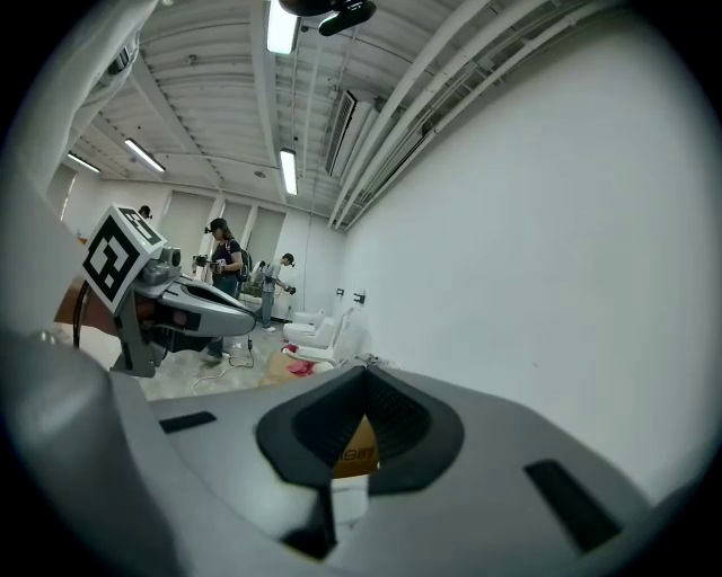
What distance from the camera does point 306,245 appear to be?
3864 mm

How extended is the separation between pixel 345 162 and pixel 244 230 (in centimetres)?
303.5

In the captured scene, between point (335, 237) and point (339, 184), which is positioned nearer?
point (339, 184)

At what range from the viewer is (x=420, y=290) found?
106.4 cm

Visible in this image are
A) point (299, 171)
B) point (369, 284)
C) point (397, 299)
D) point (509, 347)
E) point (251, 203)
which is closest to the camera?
point (509, 347)

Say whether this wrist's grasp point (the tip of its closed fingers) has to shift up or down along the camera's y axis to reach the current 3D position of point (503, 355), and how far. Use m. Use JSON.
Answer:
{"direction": "down", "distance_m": 0.208}

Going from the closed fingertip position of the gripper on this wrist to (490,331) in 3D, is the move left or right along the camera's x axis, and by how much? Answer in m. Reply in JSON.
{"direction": "right", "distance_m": 0.501}

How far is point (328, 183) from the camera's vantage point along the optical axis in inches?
109.49

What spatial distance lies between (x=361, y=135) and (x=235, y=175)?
302.7 cm

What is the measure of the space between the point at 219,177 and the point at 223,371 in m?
3.940

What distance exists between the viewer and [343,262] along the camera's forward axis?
3637mm

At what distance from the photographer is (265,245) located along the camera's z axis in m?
3.643

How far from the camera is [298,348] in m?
1.658

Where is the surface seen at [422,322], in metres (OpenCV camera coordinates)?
(0.344, 0.235, 0.967)

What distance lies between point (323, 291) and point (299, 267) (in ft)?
2.581

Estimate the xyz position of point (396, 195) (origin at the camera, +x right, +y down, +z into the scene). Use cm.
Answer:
(36.5, -100.9, 180.0)

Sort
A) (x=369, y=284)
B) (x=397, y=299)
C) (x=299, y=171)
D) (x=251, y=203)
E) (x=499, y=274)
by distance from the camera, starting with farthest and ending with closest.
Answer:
(x=251, y=203), (x=299, y=171), (x=369, y=284), (x=397, y=299), (x=499, y=274)

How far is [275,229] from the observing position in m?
3.713

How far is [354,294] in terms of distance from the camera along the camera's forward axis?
2.098 m

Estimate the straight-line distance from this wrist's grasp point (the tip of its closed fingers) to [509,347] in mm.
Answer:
661

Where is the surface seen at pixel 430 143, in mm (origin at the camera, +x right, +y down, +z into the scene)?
(628, -1338, 1290)

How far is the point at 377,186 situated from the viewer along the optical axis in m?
2.219

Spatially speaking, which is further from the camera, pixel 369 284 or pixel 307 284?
pixel 307 284

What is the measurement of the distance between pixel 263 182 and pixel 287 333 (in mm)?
3026

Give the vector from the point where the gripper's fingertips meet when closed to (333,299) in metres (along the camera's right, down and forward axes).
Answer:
(-0.656, 0.281, 3.447)

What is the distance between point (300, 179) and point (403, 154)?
6.792 feet

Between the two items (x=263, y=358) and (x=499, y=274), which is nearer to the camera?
(x=499, y=274)
